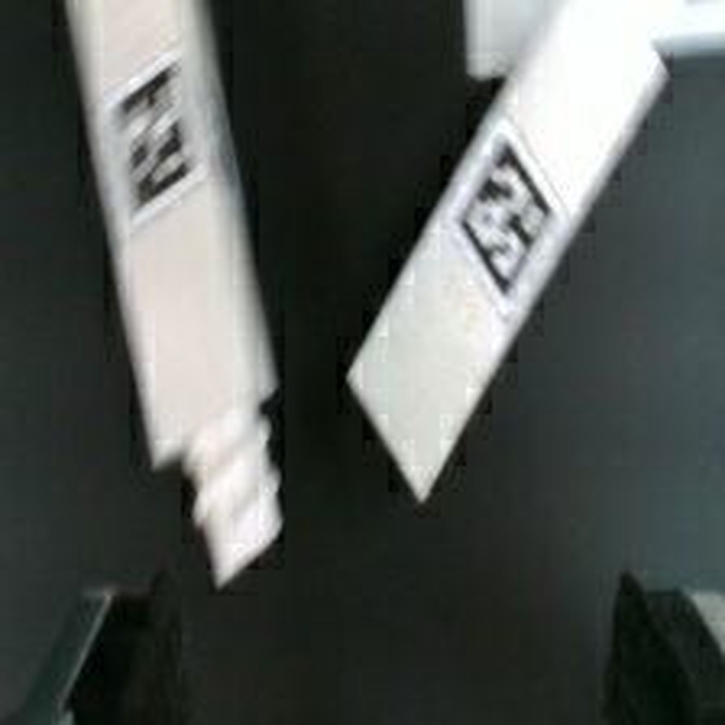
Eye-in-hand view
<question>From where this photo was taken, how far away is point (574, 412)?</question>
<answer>About 17.4 centimeters</answer>
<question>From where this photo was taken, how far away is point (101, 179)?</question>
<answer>About 18.4 centimeters</answer>
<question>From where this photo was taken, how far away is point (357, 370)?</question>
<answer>About 14.8 centimeters</answer>
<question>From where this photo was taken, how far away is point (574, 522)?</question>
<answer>About 17.2 centimeters</answer>
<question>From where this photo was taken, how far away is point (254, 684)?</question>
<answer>About 17.3 centimeters</answer>
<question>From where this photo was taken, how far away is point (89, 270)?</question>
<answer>About 18.2 centimeters</answer>
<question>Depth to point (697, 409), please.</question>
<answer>About 17.3 centimeters</answer>
